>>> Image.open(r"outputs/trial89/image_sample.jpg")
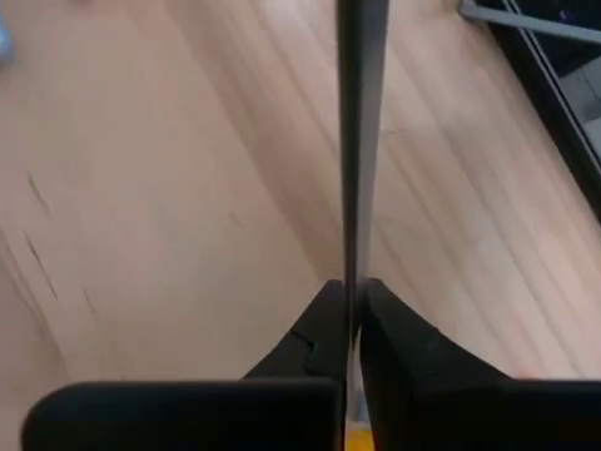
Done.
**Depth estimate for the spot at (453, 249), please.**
Approximately 23.7 centimeters.

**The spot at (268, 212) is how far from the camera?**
Approximately 19.1 centimeters.

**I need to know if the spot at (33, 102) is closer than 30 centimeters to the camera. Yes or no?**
Yes.

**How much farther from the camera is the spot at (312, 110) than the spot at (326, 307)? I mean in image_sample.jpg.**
Approximately 12.7 centimeters.

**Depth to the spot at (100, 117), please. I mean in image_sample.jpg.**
Approximately 16.8 centimeters.

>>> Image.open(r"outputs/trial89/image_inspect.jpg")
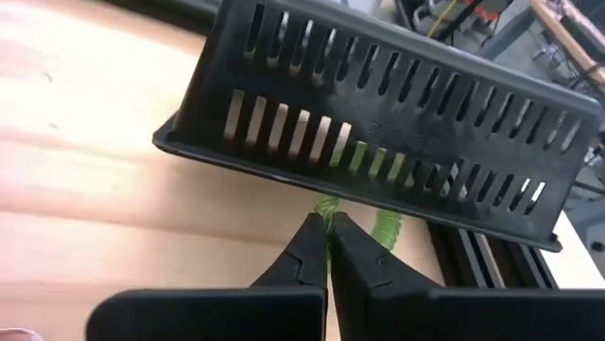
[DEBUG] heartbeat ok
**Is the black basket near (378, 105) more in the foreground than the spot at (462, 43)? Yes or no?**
Yes.

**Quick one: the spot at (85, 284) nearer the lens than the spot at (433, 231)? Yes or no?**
Yes.

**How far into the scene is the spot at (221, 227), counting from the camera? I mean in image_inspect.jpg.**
Approximately 13.8 centimeters.

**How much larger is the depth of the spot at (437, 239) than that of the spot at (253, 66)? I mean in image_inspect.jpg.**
Approximately 9.2 centimeters.

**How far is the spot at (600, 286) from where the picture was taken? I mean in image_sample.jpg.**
Approximately 29.4 centimeters.

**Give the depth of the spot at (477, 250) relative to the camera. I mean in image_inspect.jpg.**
Approximately 18.0 centimeters.

